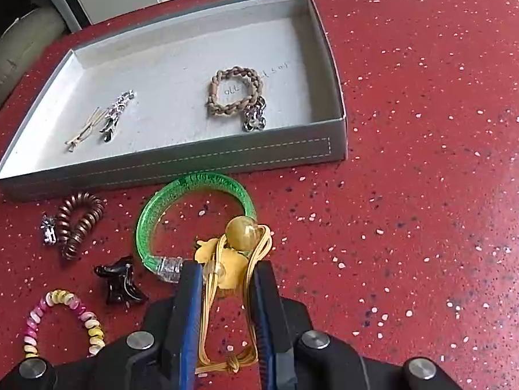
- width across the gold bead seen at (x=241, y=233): 1.3 centimeters
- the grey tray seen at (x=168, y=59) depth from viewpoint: 35.6 centimeters
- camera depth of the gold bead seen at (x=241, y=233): 13.0 centimeters
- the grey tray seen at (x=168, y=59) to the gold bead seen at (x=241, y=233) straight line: 27.9 centimeters
